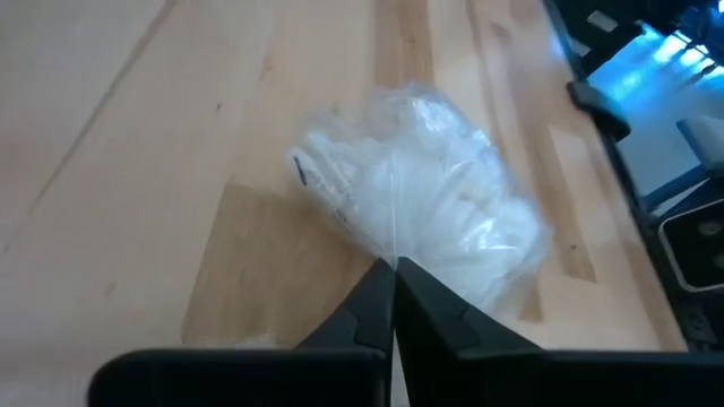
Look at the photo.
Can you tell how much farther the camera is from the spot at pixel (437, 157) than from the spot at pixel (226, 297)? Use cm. 3.1
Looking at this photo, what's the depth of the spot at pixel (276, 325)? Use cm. 10.6
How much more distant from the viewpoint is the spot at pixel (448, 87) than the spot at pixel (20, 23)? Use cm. 9.2
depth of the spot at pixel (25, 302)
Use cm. 8.5
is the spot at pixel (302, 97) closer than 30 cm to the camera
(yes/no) Yes.
